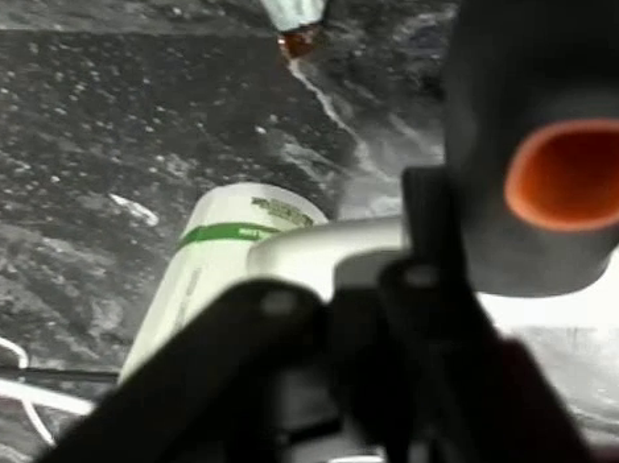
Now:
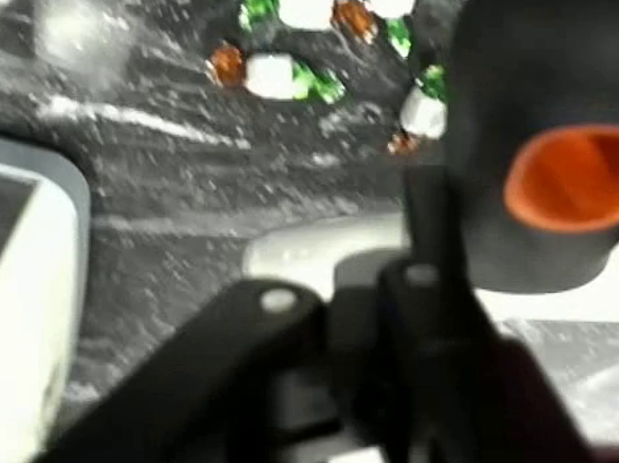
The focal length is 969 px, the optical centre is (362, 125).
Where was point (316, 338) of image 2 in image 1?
on the gripper
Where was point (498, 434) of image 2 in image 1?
on the gripper
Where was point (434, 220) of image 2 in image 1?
on the gripper
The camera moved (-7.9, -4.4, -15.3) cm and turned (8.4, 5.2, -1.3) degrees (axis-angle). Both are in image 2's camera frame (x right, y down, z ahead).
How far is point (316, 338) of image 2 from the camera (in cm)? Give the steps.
Same point in image 1: it moves with the camera, so can't triangulate
Depth by eye ≈ 11.7 cm
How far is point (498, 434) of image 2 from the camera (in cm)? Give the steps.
Same point in image 1: it moves with the camera, so can't triangulate
Depth by eye ≈ 9.0 cm
